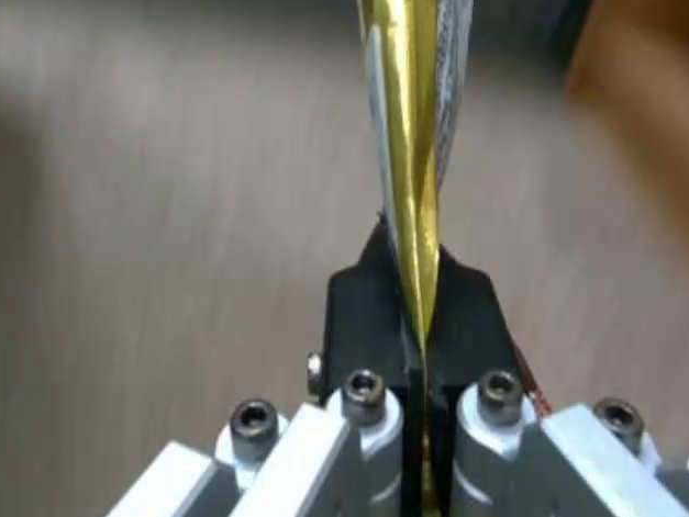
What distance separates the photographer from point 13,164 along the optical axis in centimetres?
33.2

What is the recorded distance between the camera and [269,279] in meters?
0.295

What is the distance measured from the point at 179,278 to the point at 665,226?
0.365m

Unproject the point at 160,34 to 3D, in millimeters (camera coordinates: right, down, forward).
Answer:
(-165, -151, 487)

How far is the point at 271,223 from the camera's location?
0.330 meters

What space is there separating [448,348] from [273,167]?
0.289 metres

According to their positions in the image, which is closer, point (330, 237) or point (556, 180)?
point (330, 237)

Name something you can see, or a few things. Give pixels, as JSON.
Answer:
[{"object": "gold foil wrapper", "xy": [412, 74]}]

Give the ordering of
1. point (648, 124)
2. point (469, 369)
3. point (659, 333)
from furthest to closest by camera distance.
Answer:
point (648, 124) > point (659, 333) > point (469, 369)

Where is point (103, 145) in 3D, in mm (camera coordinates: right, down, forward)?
(-160, -56, 358)

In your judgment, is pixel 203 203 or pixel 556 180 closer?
pixel 203 203

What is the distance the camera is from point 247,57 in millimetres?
486

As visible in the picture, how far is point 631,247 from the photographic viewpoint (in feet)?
1.270

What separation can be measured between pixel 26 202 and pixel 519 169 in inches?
13.99

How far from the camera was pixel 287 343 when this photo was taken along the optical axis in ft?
0.874

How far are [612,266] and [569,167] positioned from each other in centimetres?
11.3

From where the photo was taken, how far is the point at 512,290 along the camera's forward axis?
1.076 feet

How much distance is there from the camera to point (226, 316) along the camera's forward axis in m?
0.268
